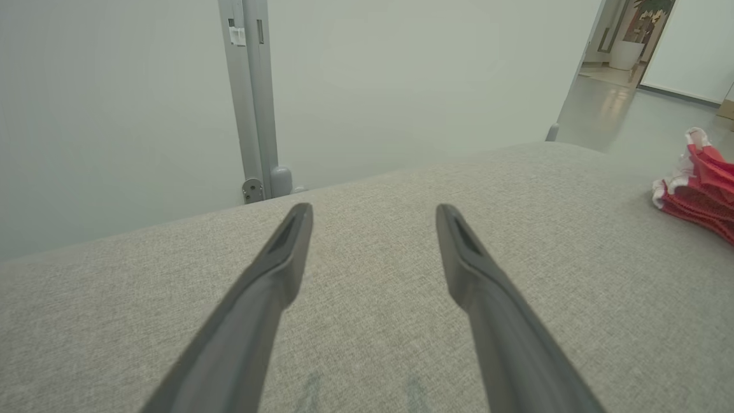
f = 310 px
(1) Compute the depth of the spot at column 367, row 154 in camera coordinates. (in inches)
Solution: Depth: 27.9 inches.
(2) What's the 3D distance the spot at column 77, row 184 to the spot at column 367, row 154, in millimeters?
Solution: Around 512 millimeters, point to point.
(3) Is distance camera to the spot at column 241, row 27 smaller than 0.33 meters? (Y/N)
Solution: N
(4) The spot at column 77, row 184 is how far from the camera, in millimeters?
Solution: Looks like 434 millimeters.
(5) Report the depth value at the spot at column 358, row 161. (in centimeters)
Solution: Roughly 70.7 centimeters from the viewpoint.
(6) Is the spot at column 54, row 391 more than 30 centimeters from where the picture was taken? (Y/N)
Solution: N
